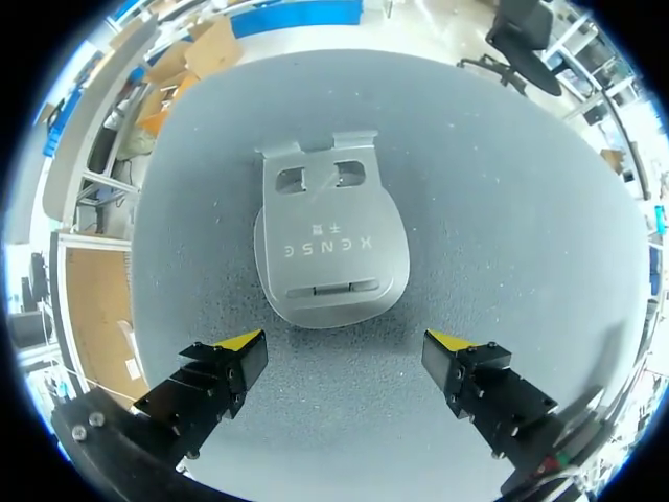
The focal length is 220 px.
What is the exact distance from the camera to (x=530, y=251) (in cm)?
12.2

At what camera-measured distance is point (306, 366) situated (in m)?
0.120

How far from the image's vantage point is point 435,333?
9.8cm

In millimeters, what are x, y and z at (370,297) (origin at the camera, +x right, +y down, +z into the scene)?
(12, 18, 100)

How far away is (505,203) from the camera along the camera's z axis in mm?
124

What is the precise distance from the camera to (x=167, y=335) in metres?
0.120

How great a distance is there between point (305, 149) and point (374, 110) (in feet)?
0.185

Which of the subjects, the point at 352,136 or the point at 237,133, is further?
the point at 237,133

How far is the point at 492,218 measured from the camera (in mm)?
123

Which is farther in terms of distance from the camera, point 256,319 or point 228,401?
point 256,319

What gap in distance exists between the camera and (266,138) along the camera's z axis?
12.4 centimetres

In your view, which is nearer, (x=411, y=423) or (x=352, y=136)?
(x=352, y=136)

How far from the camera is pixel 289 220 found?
10.1 centimetres

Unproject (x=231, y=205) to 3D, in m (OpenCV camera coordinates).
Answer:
(-0.071, -0.034, 0.122)

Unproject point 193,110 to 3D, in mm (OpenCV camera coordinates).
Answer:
(-133, -131, 126)

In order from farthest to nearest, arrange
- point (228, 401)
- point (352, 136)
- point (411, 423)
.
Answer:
point (411, 423)
point (352, 136)
point (228, 401)

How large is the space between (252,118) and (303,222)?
3.91 inches

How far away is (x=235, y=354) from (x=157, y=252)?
0.384 ft

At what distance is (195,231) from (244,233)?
0.129ft

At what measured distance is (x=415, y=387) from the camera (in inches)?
4.70

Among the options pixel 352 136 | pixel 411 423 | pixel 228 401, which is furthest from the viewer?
pixel 411 423

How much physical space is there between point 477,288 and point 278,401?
14.9cm

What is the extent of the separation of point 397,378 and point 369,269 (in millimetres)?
75
